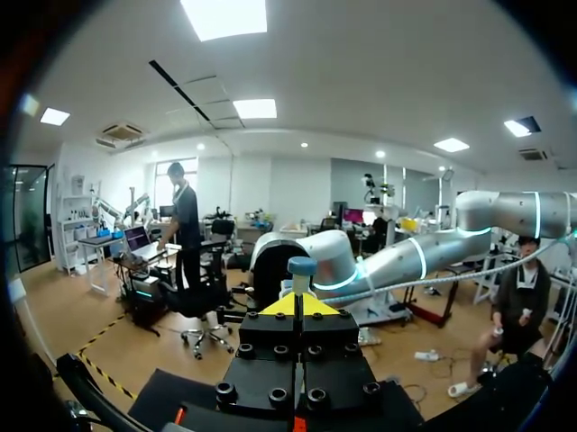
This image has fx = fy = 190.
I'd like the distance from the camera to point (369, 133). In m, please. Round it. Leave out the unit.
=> 3.18
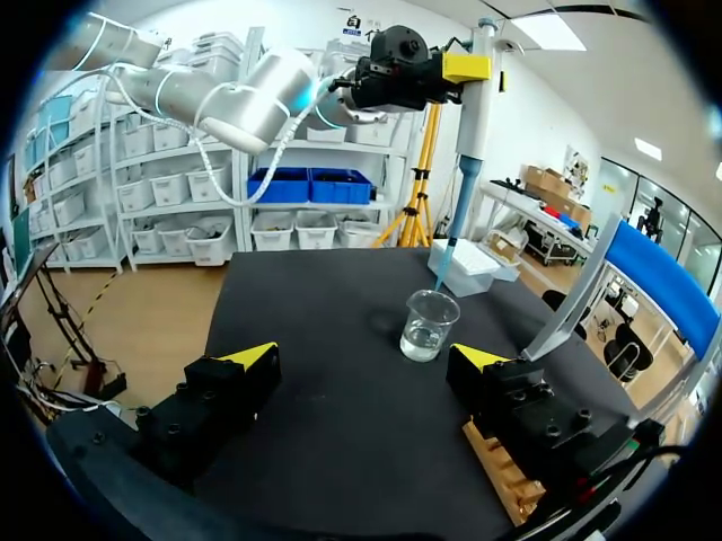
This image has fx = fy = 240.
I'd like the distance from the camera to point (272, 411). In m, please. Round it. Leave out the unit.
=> 0.21
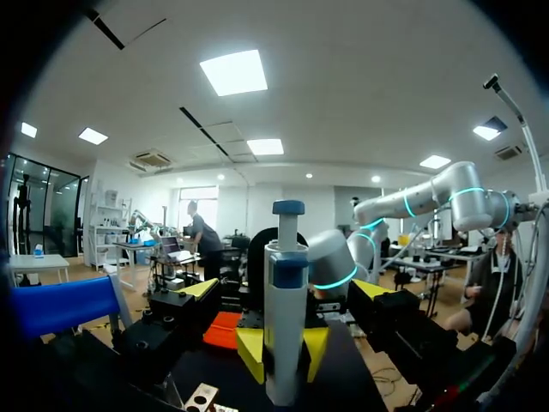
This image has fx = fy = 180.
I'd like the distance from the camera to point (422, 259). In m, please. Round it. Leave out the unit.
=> 1.93
